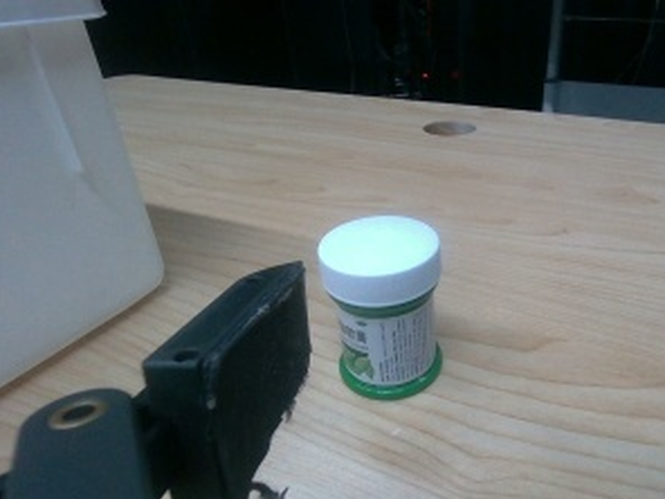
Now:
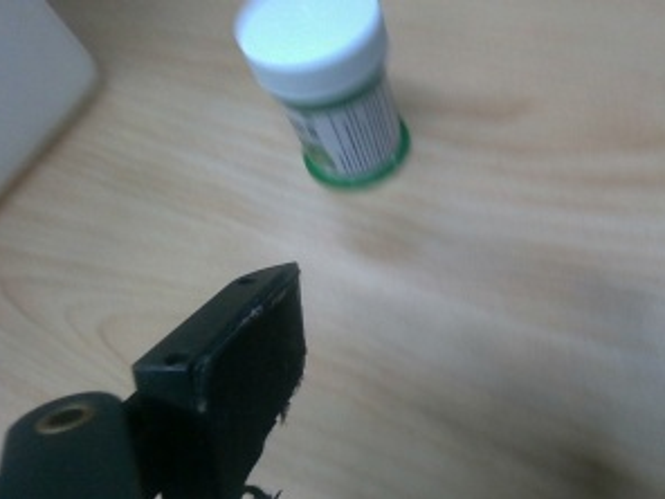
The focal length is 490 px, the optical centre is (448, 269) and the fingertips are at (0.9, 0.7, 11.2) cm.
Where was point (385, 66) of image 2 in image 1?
[436, 290]
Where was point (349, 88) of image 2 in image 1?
[403, 303]
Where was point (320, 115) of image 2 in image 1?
[373, 324]
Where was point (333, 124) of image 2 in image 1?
[383, 334]
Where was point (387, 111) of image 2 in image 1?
[429, 331]
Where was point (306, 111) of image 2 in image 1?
[362, 318]
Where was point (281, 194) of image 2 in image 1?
[311, 397]
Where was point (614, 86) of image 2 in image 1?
[629, 334]
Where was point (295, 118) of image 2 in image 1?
[348, 323]
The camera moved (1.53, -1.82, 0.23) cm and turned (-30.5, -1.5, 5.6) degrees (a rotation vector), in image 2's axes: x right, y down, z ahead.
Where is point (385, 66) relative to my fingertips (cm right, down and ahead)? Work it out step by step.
In image 1: (436, 290)
Lens distortion: small
Corrected for the turn = (436, 290) rotated by (30.5, 1.5, -5.6) degrees = (437, 9)
Shift in y = 9 - 66 = -57 px
Pixels from centre = 9 - 269 = -260 px
Depth = (focal length * move down - pixels from centre * move ahead) / shift = (490 * (-1.82) - (-260) * 0.23) / (-57) = (-891.8 - (-59.8)) / (-57) = -832 / (-57) = 14.6 cm
Right of the camera = (x - centre x) * depth / focal length = (385 - 448) * 14.6 / 490 = -1.9 cm
Down from the camera = (y - centre y) * depth / focal length = (66 - 269) * 14.6 / 490 = -6.0 cm
Offset = (right, down, depth) - fingertips = (-1.9, -6.0, 14.6) - (0.9, 0.7, 11.2) = (-2.8, -6.7, 3.4) cm
Between the fingers? no
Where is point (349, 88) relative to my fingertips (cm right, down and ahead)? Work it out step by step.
In image 1: (403, 303)
Lens distortion: small
Corrected for the turn = (403, 303) rotated by (30.5, 1.5, -5.6) degrees = (402, 29)
Shift in y = 29 - 88 = -59 px
Pixels from centre = 29 - 269 = -240 px
Depth = (focal length * move down - pixels from centre * move ahead) / shift = (490 * (-1.82) - (-240) * 0.23) / (-59) = (-891.8 - (-55.2)) / (-59) = -836.6 / (-59) = 14.2 cm
Right of the camera = (x - centre x) * depth / focal length = (349 - 448) * 14.2 / 490 = -2.9 cm
Down from the camera = (y - centre y) * depth / focal length = (88 - 269) * 14.2 / 490 = -5.2 cm
Offset = (right, down, depth) - fingertips = (-2.9, -5.2, 14.2) - (0.9, 0.7, 11.2) = (-3.8, -5.9, 3.0) cm
Between the fingers? no
